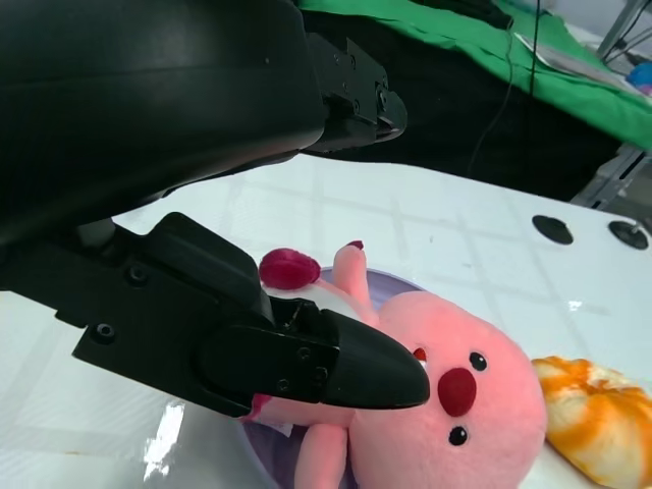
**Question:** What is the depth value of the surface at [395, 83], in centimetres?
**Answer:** 75.7 centimetres

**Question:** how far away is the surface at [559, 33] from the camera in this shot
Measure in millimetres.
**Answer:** 1052 millimetres

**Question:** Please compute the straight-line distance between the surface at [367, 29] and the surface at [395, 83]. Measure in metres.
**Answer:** 0.108 metres

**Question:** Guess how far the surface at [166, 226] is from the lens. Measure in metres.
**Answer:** 0.096 metres

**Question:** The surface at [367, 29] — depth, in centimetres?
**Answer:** 70.6 centimetres

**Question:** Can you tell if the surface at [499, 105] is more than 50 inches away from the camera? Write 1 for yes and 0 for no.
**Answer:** 0

